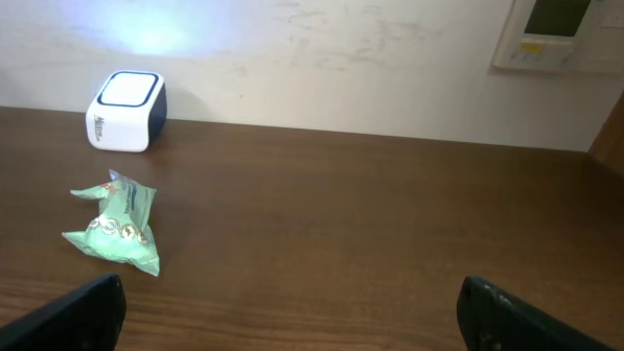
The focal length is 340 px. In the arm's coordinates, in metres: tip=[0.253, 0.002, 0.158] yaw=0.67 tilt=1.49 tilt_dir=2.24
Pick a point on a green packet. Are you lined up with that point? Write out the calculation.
Green packet: pixel (115, 240)
Spot straight below the gripper: below the picture
Offset right in the picture ≈ -0.146 m
Offset up in the picture ≈ 0.160 m
Picture right, in the arm's axes = (cos(yaw), sin(yaw)) = (cos(0.67), sin(0.67)) = (0.784, 0.621)
Picture up, in the arm's axes = (-sin(yaw), cos(yaw)) = (-0.621, 0.784)
Move = offset right · picture right + offset up · picture up = -0.146 · (0.784, 0.621) + 0.160 · (-0.621, 0.784) = (-0.214, 0.035) m
Target = tip + move = (0.253, 0.002) + (-0.214, 0.035) = (0.039, 0.037) m
Length of the move = √((-0.214)² + 0.035²) = 0.217 m
Lined up (within 0.02 m)? 0.217 ≥ 0.02, so no
